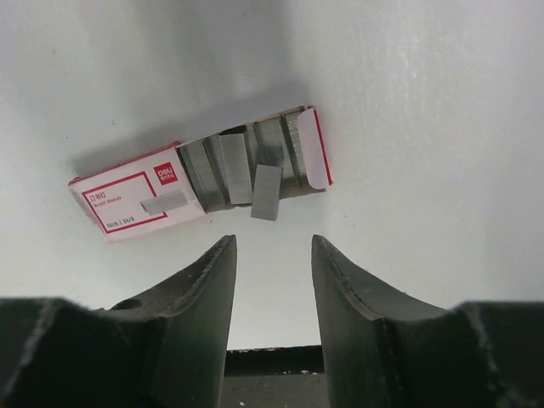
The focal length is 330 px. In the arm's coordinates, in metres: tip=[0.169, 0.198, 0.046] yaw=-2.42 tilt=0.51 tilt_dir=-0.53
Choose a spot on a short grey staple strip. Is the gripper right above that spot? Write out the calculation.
Short grey staple strip: at (265, 207)
Where the gripper would land: (284, 214)
Gap right in the picture ≈ -0.008 m
Gap up in the picture ≈ 0.008 m
Picture right, in the arm's axes = (cos(yaw), sin(yaw)) = (cos(-2.42), sin(-2.42)) = (-0.751, -0.661)
Picture up, in the arm's axes = (-sin(yaw), cos(yaw)) = (0.661, -0.751)
Move = gap right * picture right + gap up * picture up = -0.008 * (-0.751, -0.661) + 0.008 * (0.661, -0.751) = (0.011, -0.001) m
Target = tip + move = (0.169, 0.198) + (0.011, -0.001) = (0.180, 0.197) m
Length of the move = sqrt(0.011^2 + (-0.001)^2) = 0.011 m
Lined up (within 0.02 m)? 0.011 < 0.02, so yes
